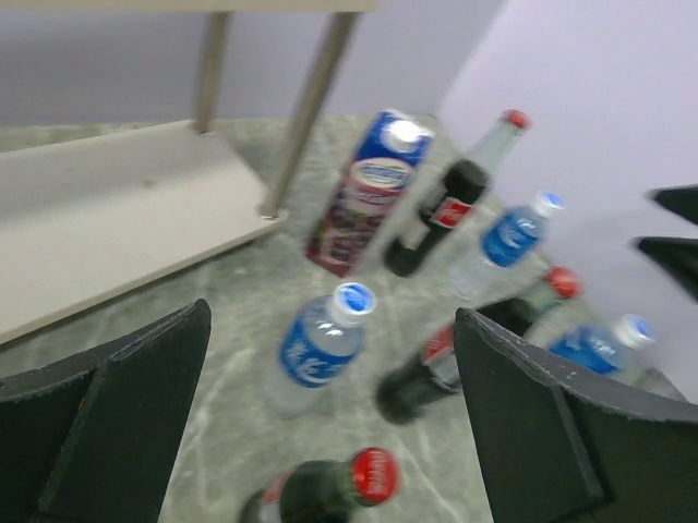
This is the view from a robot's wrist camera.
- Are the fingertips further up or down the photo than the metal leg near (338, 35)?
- down
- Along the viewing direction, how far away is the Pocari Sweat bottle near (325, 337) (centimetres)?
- 34.5 cm
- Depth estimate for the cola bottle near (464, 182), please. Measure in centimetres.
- 52.0 cm
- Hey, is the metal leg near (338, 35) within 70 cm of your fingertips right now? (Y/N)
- Y
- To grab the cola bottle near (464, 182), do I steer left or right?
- right
